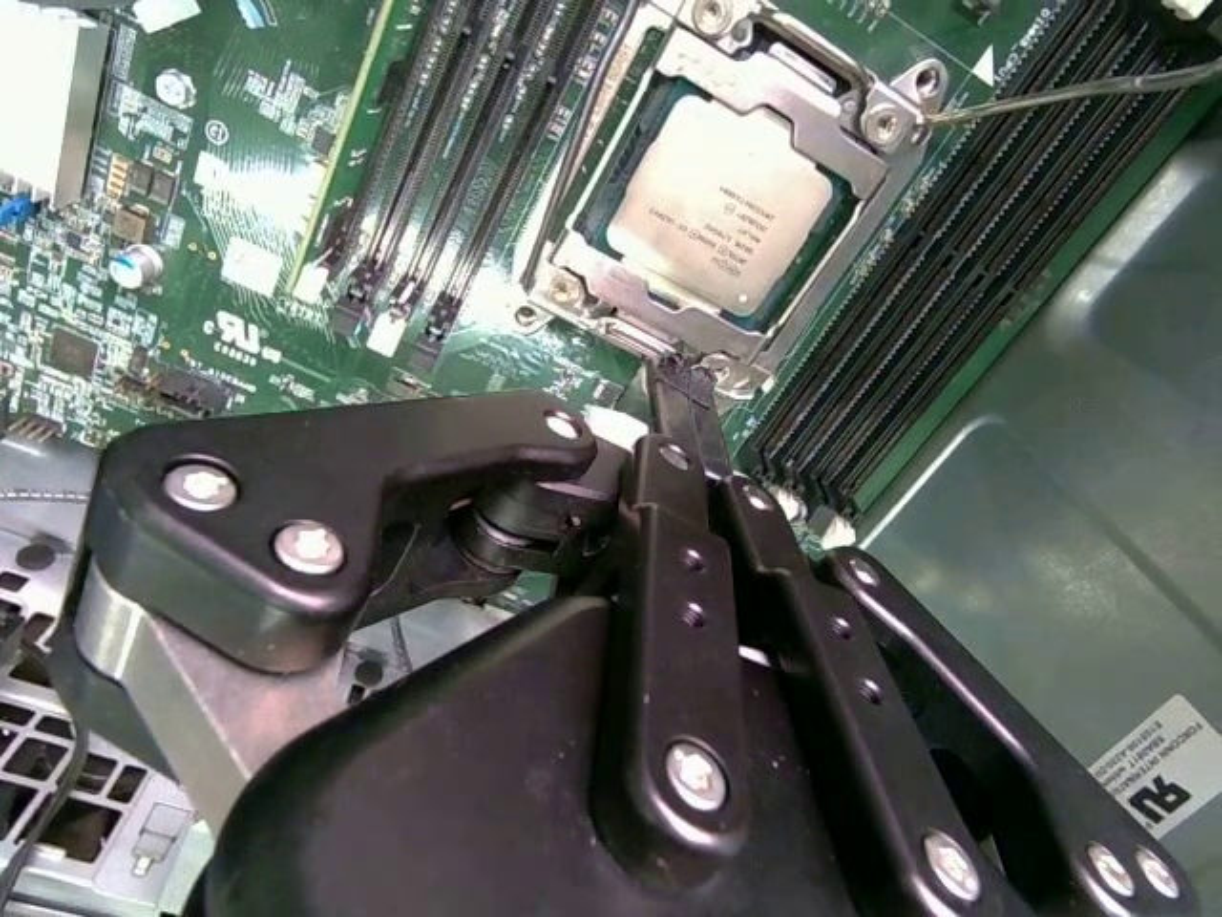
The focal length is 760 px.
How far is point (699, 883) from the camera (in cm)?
6.2
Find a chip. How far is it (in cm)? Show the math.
Pixel: (718, 211)
Edge pixels: (665, 291), (776, 117)
Size in the image = √((776 - 665)² + (291 - 117)²) = 206 px
True size ≈ 4.6 cm
Distance = focal length · true size / size in the image = 760 · 4.6 / 206 = 17.0 cm
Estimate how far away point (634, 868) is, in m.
0.06
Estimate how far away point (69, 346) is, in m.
0.20
